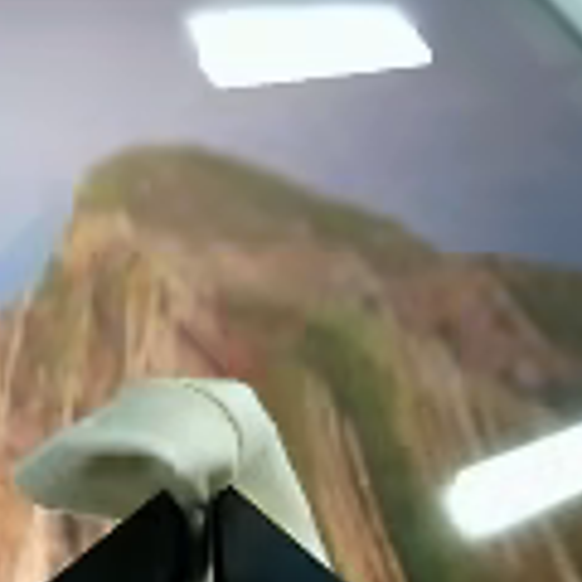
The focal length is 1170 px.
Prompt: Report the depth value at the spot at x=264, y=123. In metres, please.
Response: The camera is 0.904 m from the spot at x=264, y=123.

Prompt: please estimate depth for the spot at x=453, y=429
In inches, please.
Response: Looks like 31.1 in.

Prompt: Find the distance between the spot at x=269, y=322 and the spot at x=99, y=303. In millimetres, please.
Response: I'd say 119 mm.

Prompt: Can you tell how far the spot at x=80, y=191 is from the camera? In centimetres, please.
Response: It's about 77.4 cm away.

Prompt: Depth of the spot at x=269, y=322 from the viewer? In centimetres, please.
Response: About 77.4 cm from the camera.

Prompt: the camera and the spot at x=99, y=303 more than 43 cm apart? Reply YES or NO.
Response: YES.

